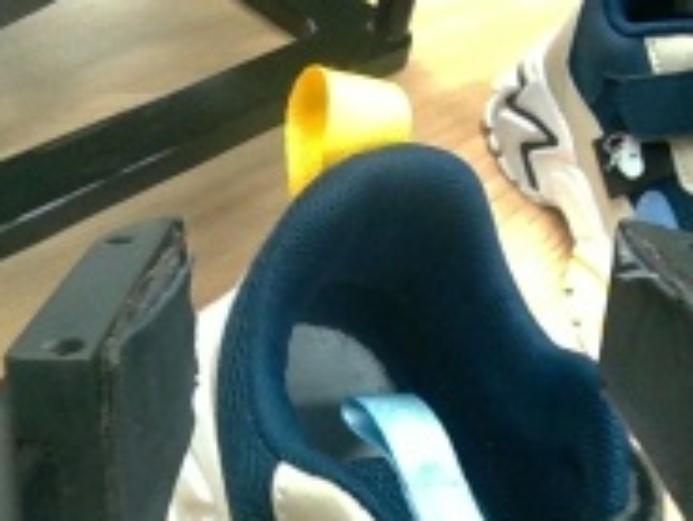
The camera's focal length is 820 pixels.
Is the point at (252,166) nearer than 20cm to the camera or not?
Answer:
nope
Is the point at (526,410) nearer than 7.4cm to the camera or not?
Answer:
nope
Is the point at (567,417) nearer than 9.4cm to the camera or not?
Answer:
nope
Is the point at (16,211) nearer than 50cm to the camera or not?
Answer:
yep
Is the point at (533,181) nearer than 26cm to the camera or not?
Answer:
nope
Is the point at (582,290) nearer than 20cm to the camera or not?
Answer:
nope
